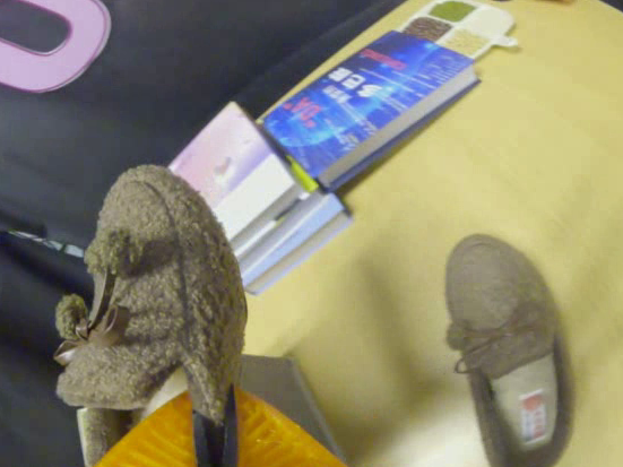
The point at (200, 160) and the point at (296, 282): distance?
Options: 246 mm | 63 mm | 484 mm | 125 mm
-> 246 mm
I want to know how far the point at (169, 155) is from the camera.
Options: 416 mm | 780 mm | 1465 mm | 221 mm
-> 780 mm
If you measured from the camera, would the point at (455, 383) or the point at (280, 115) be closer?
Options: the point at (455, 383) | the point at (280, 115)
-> the point at (455, 383)
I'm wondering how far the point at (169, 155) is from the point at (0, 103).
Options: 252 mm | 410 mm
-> 410 mm
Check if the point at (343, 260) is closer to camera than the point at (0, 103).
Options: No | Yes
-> Yes
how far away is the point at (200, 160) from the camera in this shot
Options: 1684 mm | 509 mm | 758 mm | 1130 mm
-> 509 mm
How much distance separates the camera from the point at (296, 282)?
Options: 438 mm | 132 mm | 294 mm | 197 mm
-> 438 mm
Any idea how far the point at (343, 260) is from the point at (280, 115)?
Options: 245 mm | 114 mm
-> 245 mm
